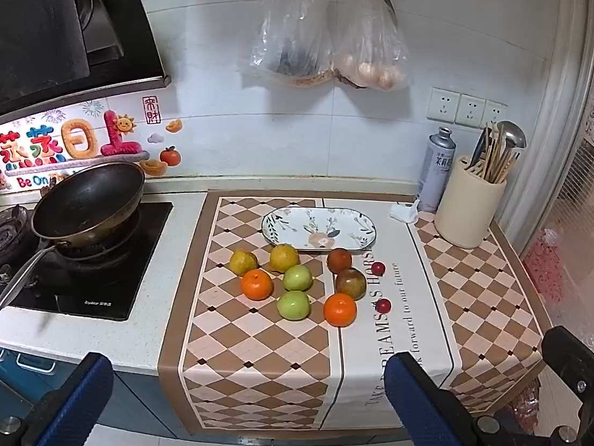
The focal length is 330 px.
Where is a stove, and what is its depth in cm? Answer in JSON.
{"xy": [97, 283], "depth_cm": 71.3}
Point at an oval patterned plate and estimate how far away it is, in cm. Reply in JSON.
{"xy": [302, 228], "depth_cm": 81.3}
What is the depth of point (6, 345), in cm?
60.5
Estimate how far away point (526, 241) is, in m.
0.756
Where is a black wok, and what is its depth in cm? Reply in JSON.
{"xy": [85, 210], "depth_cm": 81.4}
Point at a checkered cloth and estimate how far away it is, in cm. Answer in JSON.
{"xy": [496, 329], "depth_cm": 55.8}
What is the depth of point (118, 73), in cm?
64.0
